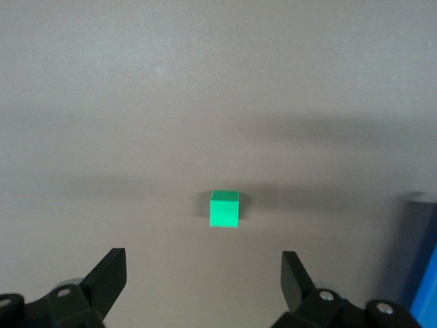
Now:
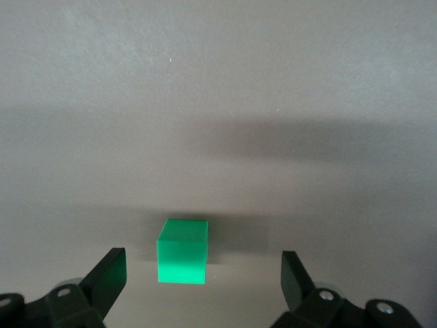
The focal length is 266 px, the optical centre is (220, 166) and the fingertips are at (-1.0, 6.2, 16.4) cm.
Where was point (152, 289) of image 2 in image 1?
[205, 230]
